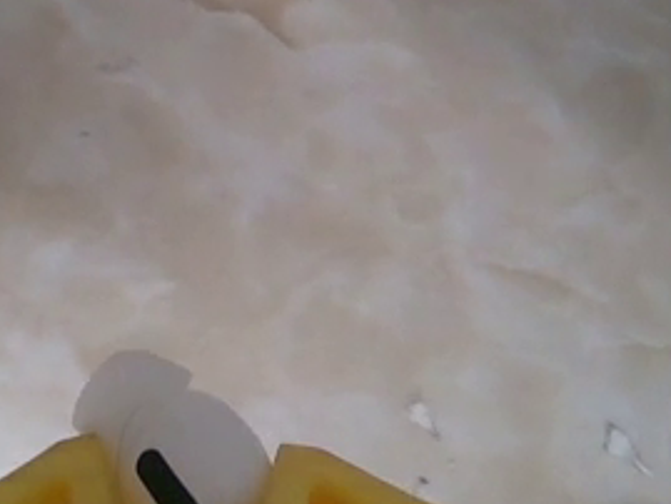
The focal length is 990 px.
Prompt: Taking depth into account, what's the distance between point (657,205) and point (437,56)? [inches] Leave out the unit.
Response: 2.8

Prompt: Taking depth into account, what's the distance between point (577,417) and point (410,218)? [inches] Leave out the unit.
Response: 2.7

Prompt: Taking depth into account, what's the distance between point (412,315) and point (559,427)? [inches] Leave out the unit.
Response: 1.9

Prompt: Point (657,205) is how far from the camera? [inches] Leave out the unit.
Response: 10.9

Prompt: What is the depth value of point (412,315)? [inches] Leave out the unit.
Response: 10.8

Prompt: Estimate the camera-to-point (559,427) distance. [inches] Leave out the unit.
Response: 10.9

